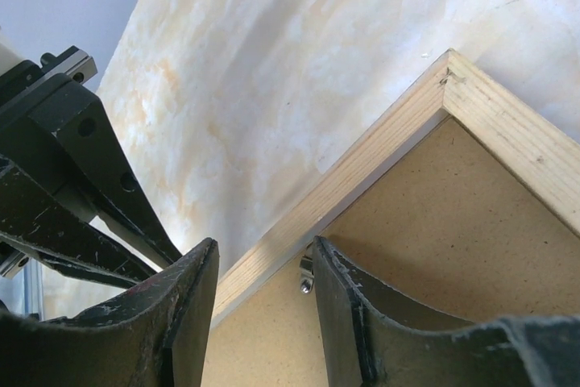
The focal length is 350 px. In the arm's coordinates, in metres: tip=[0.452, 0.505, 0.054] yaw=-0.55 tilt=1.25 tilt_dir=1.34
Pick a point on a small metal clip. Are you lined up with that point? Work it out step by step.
Small metal clip: pixel (305, 275)
Where the gripper would land if it went straight down: (283, 246)
Offset right in the image ≈ 0.003 m
Offset up in the image ≈ -0.013 m
Image right, in the arm's axes = (cos(yaw), sin(yaw)) = (cos(-0.55), sin(-0.55)) = (0.853, -0.523)
Image up, in the arm's axes = (-sin(yaw), cos(yaw)) = (0.523, 0.853)
Move = offset right × image right + offset up × image up = 0.003 × (0.853, -0.523) + (-0.013) × (0.523, 0.853) = (-0.004, -0.013) m
New position = tip + move = (0.452, 0.505) + (-0.004, -0.013) = (0.448, 0.492) m
Length of the move = √((-0.004)² + (-0.013)²) = 0.014 m
Lined up (within 0.02 m)? 0.014 < 0.02, so yes
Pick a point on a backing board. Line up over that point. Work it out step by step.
Backing board: pixel (449, 258)
Where the gripper would land if it went straight down: (283, 246)
Offset right in the image ≈ 0.067 m
Offset up in the image ≈ -0.008 m
Image right, in the arm's axes = (cos(yaw), sin(yaw)) = (cos(-0.55), sin(-0.55)) = (0.853, -0.523)
Image up, in the arm's axes = (-sin(yaw), cos(yaw)) = (0.523, 0.853)
Move = offset right × image right + offset up × image up = 0.067 × (0.853, -0.523) + (-0.008) × (0.523, 0.853) = (0.053, -0.042) m
New position = tip + move = (0.452, 0.505) + (0.053, -0.042) = (0.505, 0.463) m
Length of the move = √(0.053² + (-0.042)²) = 0.068 m
Already lined up (within 0.02 m)? 0.068 ≥ 0.02, so no
